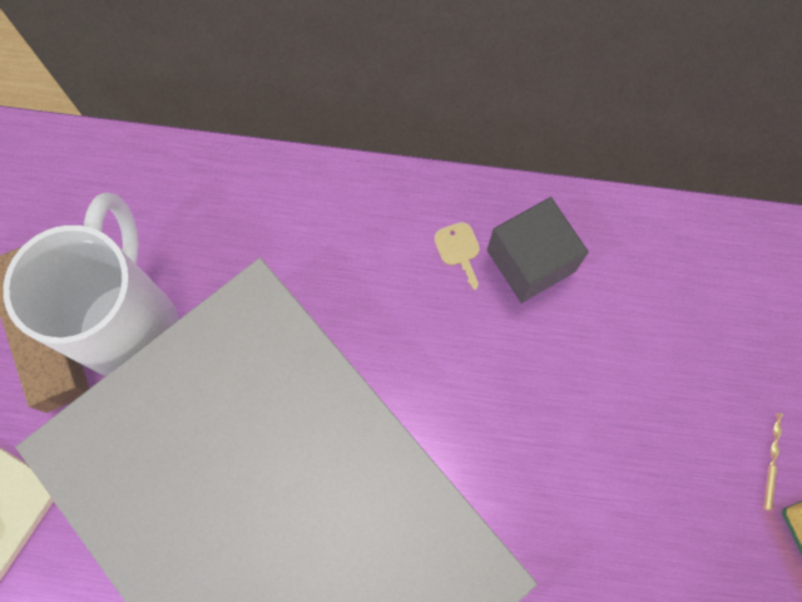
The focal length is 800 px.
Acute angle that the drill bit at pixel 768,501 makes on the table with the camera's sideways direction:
76 deg
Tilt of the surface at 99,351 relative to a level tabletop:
90 deg
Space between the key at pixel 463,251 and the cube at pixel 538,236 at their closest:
0.5cm
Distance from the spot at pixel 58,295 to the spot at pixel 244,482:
16.7cm
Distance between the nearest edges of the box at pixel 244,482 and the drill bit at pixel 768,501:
15.8cm
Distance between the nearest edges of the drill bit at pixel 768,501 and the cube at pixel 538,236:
15.7cm
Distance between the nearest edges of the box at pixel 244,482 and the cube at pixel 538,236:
11.9cm
